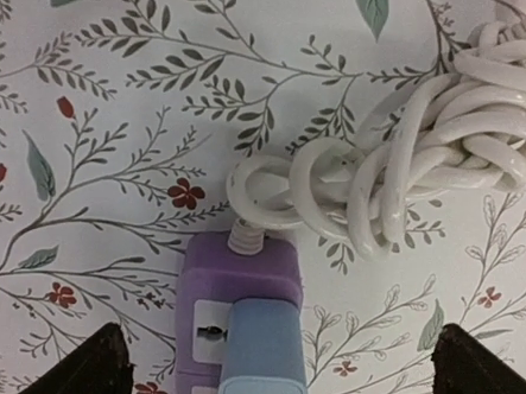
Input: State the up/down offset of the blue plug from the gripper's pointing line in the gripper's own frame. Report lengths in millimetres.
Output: down: 24 millimeters
